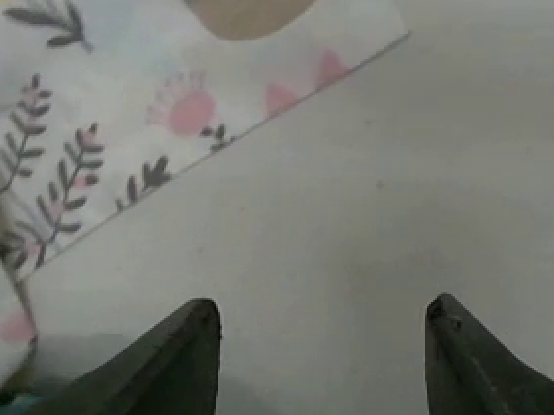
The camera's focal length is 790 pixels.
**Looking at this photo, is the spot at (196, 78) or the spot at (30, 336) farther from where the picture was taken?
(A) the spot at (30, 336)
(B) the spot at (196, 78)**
(A) the spot at (30, 336)

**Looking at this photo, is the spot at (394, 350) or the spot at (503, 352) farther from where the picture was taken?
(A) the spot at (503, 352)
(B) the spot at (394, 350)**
(B) the spot at (394, 350)

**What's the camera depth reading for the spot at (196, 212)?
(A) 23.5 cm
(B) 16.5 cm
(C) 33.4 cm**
(A) 23.5 cm

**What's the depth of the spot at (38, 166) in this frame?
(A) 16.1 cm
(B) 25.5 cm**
(B) 25.5 cm

